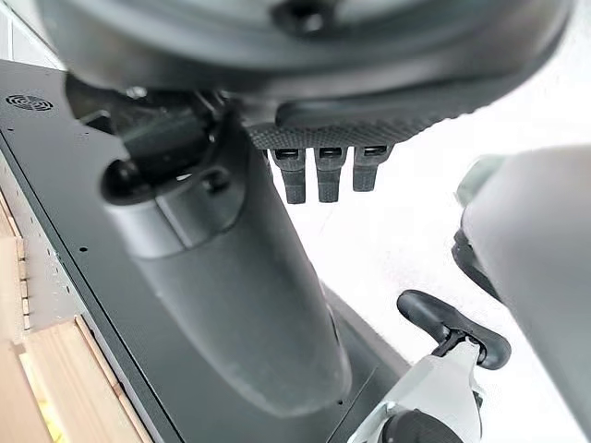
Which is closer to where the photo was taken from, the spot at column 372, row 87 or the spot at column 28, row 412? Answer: the spot at column 372, row 87
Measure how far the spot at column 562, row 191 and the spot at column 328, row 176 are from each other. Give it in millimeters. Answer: about 106 millimeters
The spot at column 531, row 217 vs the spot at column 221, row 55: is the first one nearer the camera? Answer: nope
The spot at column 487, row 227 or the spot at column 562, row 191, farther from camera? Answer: the spot at column 487, row 227
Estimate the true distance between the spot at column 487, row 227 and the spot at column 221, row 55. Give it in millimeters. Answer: about 125 millimeters
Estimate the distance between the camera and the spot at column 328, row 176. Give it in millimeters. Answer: about 170 millimeters
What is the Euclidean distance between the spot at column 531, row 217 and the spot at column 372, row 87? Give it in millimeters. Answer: about 85 millimeters
